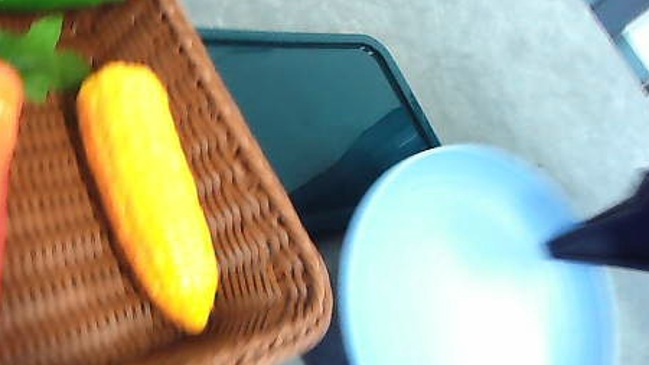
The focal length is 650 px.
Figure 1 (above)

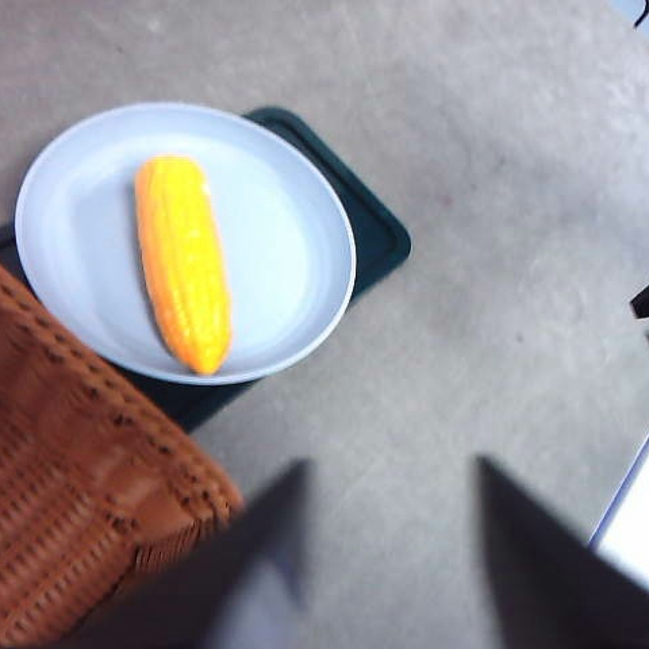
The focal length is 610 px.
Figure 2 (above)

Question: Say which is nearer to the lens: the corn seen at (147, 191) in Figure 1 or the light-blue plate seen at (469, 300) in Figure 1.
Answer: The corn, it seems.

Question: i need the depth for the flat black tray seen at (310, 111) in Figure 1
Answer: Around 493 mm.

